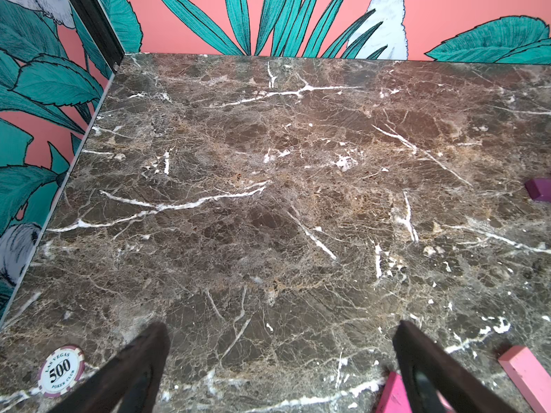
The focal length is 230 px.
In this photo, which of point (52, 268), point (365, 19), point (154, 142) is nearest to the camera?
point (52, 268)

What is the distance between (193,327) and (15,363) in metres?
0.173

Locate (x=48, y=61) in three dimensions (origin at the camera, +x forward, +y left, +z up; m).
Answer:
(0.358, 0.346, 0.208)

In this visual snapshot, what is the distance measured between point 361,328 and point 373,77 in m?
0.417

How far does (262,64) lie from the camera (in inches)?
17.95

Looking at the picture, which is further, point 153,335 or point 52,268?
point 52,268

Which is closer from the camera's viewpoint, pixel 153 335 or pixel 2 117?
pixel 153 335

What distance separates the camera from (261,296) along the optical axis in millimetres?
273

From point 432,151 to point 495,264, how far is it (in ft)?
0.562

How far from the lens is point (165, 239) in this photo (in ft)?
0.984

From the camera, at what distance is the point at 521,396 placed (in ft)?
0.782

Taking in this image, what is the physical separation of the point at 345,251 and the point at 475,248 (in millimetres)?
174

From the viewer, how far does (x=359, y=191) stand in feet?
1.101

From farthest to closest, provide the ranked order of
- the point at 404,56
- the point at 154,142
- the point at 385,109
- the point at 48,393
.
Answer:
the point at 404,56 > the point at 385,109 > the point at 154,142 > the point at 48,393

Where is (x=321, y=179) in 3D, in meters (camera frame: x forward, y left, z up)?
(0.343, -0.067, 0.037)

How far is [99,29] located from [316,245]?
53.8cm

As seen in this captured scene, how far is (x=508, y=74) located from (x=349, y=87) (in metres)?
0.336

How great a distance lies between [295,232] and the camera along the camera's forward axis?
0.308m

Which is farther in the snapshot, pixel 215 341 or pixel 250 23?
pixel 250 23

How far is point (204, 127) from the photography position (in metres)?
0.382

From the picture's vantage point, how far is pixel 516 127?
39.6 centimetres

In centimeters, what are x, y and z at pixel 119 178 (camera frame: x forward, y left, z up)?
(33.7, 22.1, 3.8)

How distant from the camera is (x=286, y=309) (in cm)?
26.8
